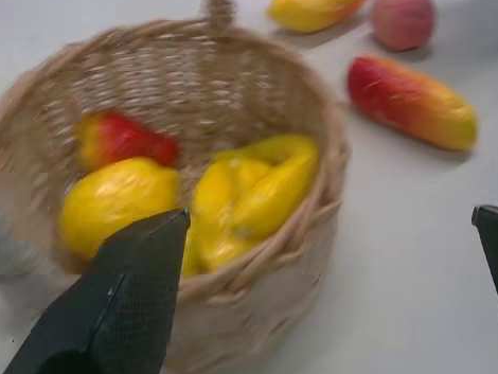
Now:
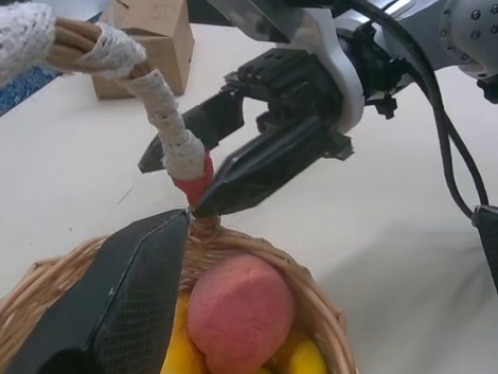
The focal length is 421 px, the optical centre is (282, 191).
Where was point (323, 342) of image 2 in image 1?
[326, 134]
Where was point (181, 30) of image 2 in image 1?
out of view
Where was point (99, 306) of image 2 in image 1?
on the gripper
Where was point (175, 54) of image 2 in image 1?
out of view
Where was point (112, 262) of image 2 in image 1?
on the gripper
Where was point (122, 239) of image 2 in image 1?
on the gripper
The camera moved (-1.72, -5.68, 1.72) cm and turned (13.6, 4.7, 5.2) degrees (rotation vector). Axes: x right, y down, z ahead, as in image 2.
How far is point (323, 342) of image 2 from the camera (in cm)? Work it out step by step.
Same point in image 1: (326, 134)
Lens distortion: small
Corrected for the turn = (326, 134) rotated by (-13.6, -4.7, -5.2) degrees = (290, 232)
Shift in y = 232 - 342 = -110 px
Pixels from centre = 232 - 191 = 41 px
Depth = (focal length · move down - pixels from centre · move ahead) / shift = (421 · (-5.68) - 41 · 1.72) / (-110) = (-2391.28 - 70.52) / (-110) = -2461.8 / (-110) = 22.4 cm
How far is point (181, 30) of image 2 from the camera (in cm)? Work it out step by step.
Same point in image 1: out of view, so can't triangulate
Estimated depth ≈ 65.2 cm
